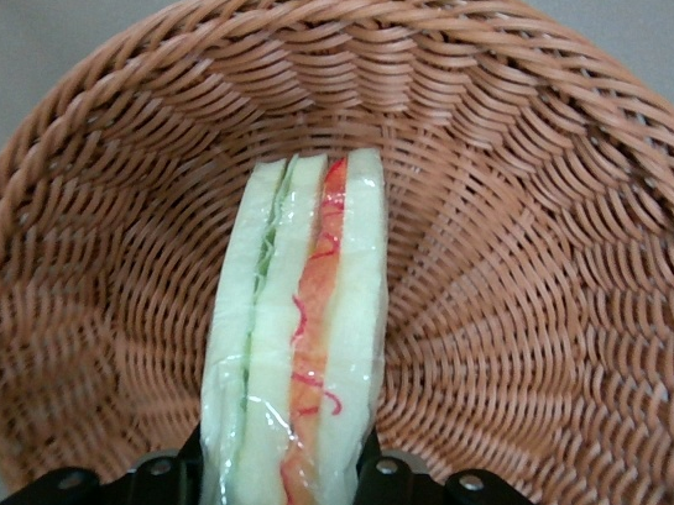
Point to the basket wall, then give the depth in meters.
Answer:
[546,217], 0.194 meters

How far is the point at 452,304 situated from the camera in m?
0.21

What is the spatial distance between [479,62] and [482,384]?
0.14m

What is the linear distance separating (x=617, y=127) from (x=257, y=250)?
0.370 feet

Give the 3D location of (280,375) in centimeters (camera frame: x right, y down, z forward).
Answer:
(-1.5, 3.2, 12.1)

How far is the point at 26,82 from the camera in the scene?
0.21 m

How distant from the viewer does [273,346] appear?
12.4 cm

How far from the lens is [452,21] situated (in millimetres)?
142

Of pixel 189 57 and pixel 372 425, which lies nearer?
pixel 372 425

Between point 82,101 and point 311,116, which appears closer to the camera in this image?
point 82,101

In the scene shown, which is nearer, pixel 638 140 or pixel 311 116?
pixel 638 140

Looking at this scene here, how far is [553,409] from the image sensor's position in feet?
0.70

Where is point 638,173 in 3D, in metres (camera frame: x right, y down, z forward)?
(0.094, -0.025, 0.152)

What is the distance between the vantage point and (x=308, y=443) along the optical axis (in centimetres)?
11.6

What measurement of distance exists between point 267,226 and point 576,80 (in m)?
0.10

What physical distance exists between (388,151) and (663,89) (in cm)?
11.0

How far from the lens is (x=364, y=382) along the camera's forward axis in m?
0.12

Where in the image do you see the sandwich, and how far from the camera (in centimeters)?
(298, 364), 12.2 centimeters

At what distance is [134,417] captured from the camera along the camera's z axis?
0.758 ft
